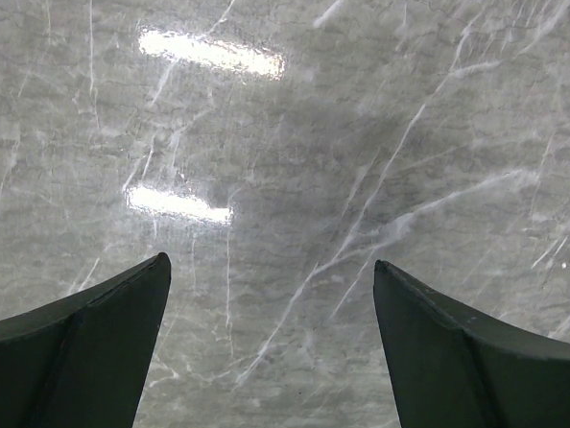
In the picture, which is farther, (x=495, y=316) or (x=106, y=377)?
(x=495, y=316)

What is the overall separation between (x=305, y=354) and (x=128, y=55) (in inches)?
8.86

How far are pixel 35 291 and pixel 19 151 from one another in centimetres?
9.4

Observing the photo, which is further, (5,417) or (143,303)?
(143,303)

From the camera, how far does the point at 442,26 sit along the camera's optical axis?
211 mm

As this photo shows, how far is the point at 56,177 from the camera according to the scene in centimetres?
22.9

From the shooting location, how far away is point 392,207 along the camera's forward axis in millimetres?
241

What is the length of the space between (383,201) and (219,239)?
108 millimetres

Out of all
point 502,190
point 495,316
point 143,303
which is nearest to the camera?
point 143,303

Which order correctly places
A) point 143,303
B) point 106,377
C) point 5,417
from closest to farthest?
point 5,417, point 106,377, point 143,303

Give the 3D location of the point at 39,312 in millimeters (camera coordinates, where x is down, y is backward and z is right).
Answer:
(24, -90, -59)

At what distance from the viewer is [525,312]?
265mm

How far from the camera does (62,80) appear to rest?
8.41 inches

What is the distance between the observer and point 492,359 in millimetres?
63

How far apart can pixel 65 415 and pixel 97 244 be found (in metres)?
0.179

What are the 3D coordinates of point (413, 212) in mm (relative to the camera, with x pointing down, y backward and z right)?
(-1, -242, 83)

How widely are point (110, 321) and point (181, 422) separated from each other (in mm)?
230

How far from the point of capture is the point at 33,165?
8.92 inches

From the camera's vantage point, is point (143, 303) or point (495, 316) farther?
point (495, 316)

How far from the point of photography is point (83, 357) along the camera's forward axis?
87 millimetres

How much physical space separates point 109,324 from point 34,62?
18.5 centimetres

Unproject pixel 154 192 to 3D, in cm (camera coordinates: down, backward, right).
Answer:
(-1.3, -23.4, -8.1)

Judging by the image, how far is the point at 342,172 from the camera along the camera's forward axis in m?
0.233
